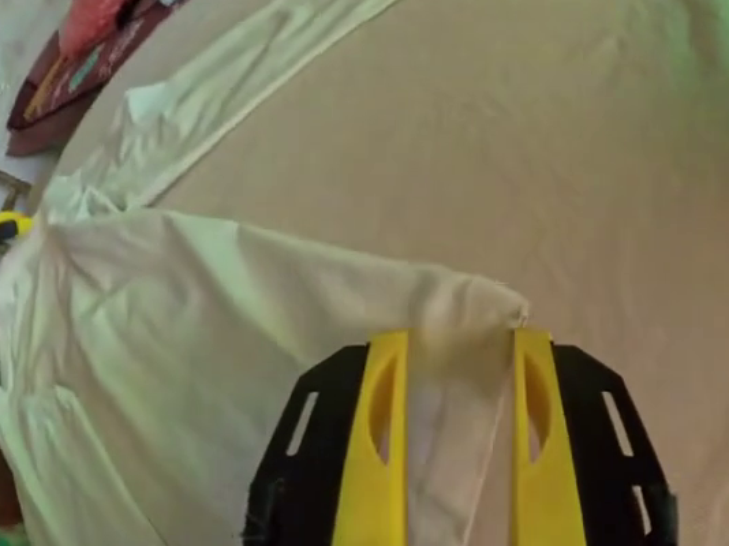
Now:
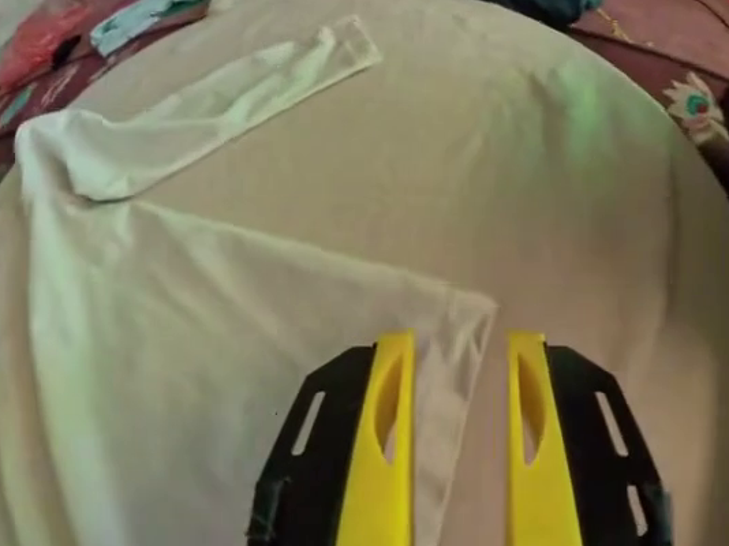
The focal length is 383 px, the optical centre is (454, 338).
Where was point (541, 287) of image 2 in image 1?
[707, 231]
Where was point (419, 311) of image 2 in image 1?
[551, 257]
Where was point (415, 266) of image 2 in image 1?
[544, 197]
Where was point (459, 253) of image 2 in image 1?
[601, 180]
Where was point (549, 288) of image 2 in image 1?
[717, 234]
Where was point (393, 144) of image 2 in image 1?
[505, 45]
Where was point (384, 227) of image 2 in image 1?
[500, 146]
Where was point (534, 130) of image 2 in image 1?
[680, 32]
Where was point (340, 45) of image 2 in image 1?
out of view
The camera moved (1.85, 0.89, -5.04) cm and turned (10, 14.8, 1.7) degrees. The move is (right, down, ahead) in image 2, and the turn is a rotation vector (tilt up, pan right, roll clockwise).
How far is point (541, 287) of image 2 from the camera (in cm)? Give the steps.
In image 1: (707, 231)
Lens distortion: too large to triangulate
Estimated depth ≈ 23.1 cm
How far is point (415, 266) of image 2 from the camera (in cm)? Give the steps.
In image 1: (544, 197)
Lens distortion: too large to triangulate
Estimated depth ≈ 23.2 cm
